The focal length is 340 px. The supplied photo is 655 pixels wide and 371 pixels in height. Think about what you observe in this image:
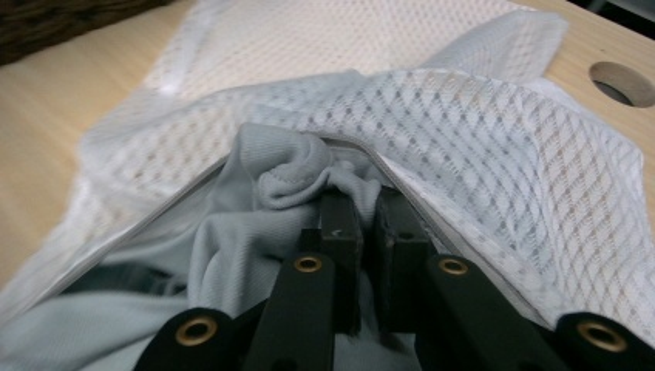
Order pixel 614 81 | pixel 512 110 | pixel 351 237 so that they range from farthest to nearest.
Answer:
1. pixel 614 81
2. pixel 512 110
3. pixel 351 237

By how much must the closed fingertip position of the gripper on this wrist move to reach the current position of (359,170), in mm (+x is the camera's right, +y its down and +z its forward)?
(2, -12, 3)

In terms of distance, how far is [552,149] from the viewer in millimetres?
151

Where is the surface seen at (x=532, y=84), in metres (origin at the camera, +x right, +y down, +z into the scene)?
(0.141, -0.070, 0.230)

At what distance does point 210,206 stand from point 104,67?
148 millimetres

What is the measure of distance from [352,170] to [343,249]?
43 millimetres

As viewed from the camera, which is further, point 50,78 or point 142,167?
point 50,78

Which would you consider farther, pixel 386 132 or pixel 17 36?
pixel 17 36

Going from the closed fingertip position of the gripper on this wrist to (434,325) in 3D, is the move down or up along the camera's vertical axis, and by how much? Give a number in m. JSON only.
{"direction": "down", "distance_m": 0.020}

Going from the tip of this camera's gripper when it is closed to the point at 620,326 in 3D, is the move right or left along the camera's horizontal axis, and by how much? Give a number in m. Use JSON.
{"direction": "right", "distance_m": 0.039}

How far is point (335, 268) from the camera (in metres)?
0.075

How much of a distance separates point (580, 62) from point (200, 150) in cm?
28.7

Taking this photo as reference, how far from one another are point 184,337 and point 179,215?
0.074 metres

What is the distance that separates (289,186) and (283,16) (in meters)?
0.196

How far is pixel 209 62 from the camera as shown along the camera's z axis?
21.4cm

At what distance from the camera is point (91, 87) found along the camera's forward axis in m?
0.193

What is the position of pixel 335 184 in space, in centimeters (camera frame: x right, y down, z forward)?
(0.3, 0.0, 10.0)

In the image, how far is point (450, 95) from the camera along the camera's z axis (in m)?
0.148

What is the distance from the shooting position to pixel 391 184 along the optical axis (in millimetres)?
109

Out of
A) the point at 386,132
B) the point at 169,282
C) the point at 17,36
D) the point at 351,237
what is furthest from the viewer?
the point at 17,36

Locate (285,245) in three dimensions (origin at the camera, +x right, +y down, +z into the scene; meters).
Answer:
(-0.012, 0.017, 0.095)

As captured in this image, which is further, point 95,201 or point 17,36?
point 17,36

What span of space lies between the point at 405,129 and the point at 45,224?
0.163 metres

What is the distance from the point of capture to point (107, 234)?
12.6cm

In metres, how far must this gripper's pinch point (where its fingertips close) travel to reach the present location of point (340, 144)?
0.022

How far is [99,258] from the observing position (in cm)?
10.8

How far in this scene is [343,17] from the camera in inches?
10.05
